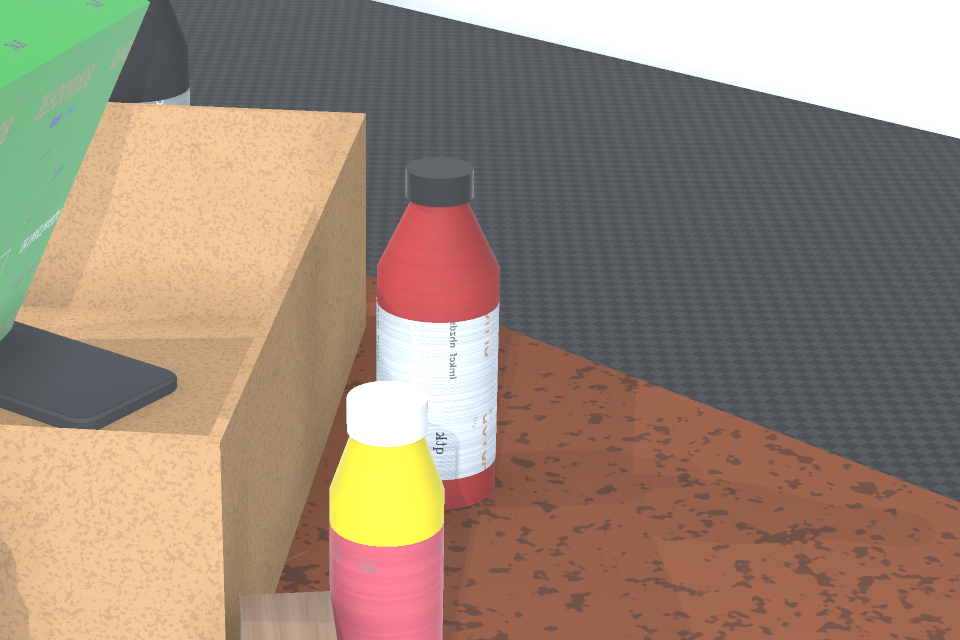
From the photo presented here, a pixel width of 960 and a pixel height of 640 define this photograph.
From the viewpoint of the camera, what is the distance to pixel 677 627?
2.997ft

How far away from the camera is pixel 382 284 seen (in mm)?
980

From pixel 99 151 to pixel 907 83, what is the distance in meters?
3.344

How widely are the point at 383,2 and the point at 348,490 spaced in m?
4.431

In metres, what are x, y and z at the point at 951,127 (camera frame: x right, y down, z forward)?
(0.914, -0.373, 4.297)

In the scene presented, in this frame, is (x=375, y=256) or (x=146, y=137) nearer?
(x=146, y=137)

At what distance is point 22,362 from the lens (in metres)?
1.123

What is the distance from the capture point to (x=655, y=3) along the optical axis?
15.316 feet

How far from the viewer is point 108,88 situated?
1109 millimetres

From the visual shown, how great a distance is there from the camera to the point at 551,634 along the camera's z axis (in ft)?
2.974

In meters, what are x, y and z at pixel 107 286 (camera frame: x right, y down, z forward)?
(-0.202, -0.018, 1.205)

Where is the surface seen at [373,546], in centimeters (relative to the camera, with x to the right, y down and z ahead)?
(-3.9, 8.3, 81.7)

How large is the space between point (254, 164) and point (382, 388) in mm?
371

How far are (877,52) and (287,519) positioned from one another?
355.8cm

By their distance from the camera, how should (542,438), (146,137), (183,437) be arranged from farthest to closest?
1. (146,137)
2. (542,438)
3. (183,437)

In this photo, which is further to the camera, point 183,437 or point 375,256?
point 375,256

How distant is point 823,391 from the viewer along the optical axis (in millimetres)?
3174

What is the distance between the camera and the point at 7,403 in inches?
42.72

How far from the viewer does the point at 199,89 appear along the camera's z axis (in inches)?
177.08

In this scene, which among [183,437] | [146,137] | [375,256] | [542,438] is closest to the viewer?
[183,437]

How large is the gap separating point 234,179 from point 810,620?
0.419m

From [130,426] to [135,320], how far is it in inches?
5.30
